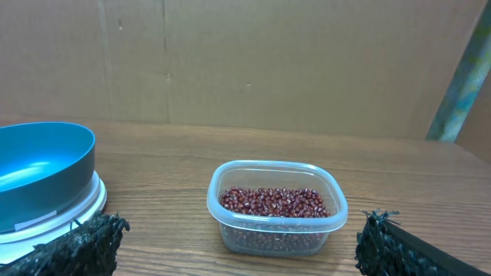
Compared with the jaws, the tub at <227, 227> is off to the left.
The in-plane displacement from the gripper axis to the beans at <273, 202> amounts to 3.7 cm right and 13.3 cm down.
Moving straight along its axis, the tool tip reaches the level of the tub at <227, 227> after 13.0 cm.
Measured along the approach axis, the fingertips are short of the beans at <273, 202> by 17.8 cm.
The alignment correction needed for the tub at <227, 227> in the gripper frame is 1.8 cm left and 12.8 cm down.
